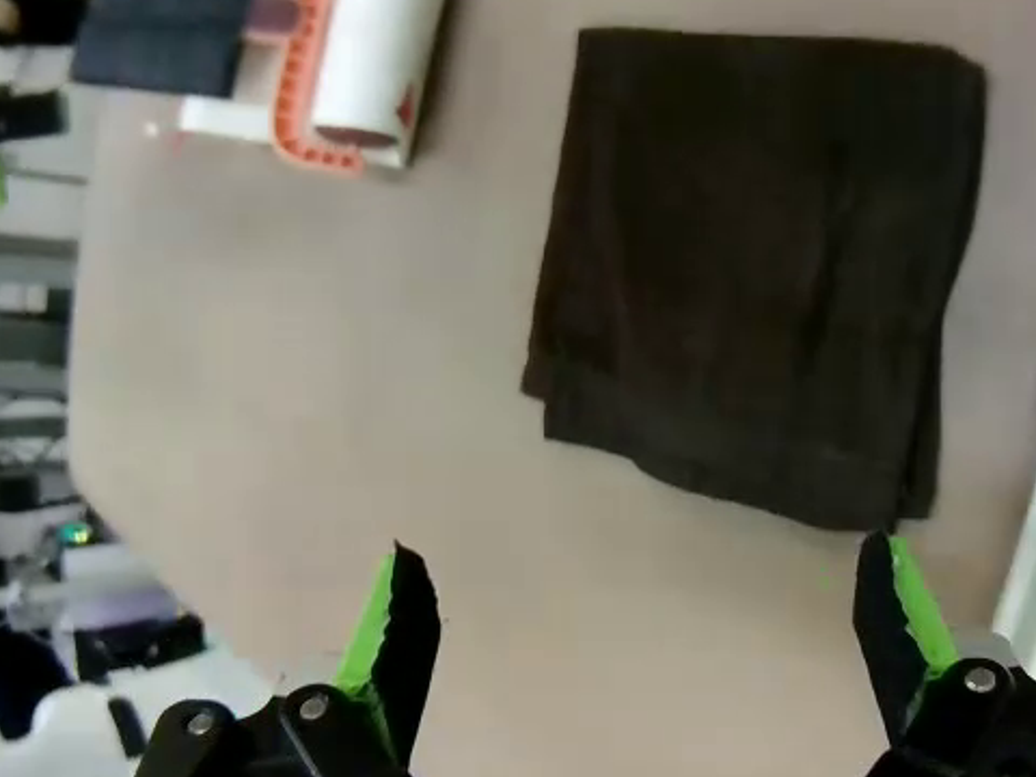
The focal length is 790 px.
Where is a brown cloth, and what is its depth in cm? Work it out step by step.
Location: (765, 206)
Endpoints: (720, 497), (785, 37)
Size in pixels = sqrt((785 - 720)**2 + (497 - 37)**2) = 465 px
True size ~ 16.8 cm
Distance from the camera = focal length * true size / size in pixels = 790 * 16.8 / 465 = 28.5 cm
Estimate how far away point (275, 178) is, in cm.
44.4
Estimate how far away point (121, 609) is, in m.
1.80
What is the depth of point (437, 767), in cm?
36.1
